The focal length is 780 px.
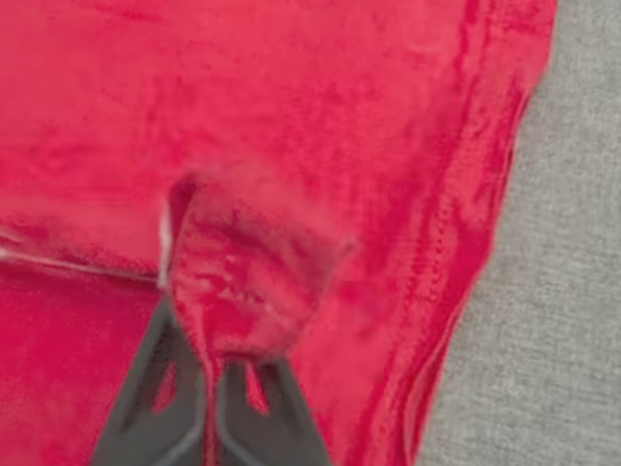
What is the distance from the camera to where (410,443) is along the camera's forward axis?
16.5 centimetres

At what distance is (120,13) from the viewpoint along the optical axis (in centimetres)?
24.1

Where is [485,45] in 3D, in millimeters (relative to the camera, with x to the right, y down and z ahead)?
(48, -53, 229)

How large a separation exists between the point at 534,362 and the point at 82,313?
0.101 metres

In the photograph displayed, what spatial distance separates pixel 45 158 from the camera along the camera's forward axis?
20.6 centimetres

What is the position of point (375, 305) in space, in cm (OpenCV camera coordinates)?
(1.4, 1.6, 18.0)

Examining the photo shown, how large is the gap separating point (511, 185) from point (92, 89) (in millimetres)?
119

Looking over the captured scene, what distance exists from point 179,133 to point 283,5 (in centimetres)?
6.0

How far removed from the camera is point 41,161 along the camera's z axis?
205mm

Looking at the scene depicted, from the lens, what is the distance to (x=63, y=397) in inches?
6.26

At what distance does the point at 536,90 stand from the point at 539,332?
0.076 m

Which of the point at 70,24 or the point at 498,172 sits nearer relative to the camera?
the point at 498,172

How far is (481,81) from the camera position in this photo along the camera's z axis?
22.0 centimetres

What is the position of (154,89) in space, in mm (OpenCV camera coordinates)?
(-46, -42, 222)

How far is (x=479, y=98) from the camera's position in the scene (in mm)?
216

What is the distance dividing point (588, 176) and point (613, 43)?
53mm

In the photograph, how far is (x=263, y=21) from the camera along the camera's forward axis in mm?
239

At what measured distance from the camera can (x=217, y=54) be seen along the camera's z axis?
0.231 metres
